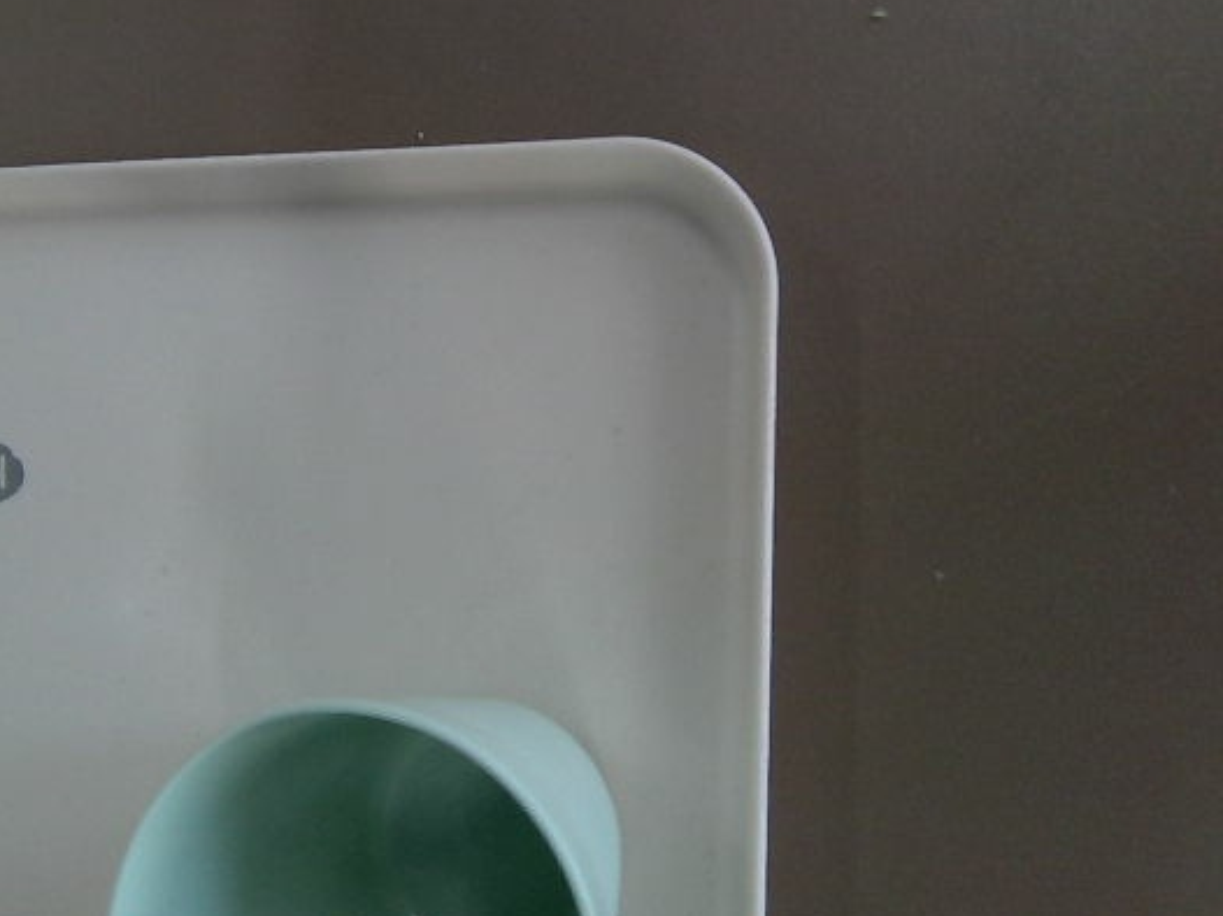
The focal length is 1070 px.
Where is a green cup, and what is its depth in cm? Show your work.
Pixel: (475, 861)
Opposite edges: (140, 824), (617, 824)
Span in pixels = 617 − 140 = 477 px
Actual span ≈ 9.4 cm
Distance = focal length × actual span ÷ span in pixels = 1070 × 9.4 ÷ 477 = 21.1 cm
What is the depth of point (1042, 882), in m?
0.205
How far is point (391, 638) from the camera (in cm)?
24.7
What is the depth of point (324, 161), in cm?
26.7
